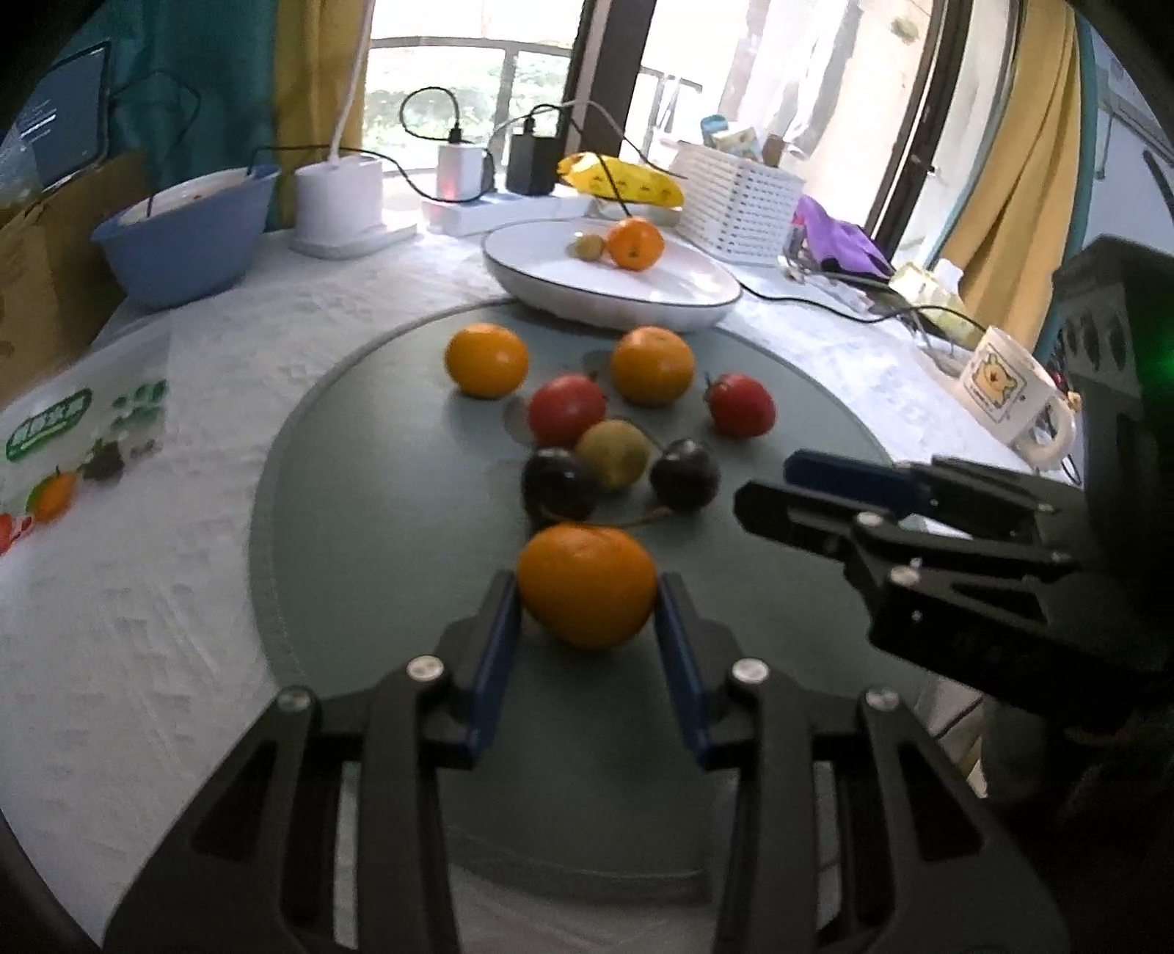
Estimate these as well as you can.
1. Using a camera frame where z increases straight out from the lens, is the z value of the red fruit at (739, 402) larger than that of the orange at (585, 581)?
Yes
2. A robot ignoring depth compares the image sizes of the orange at (585, 581) and the red fruit at (739, 402). Would it overestimate or underestimate the true size of the orange at (585, 581) relative to the red fruit at (739, 402)?
Overestimate
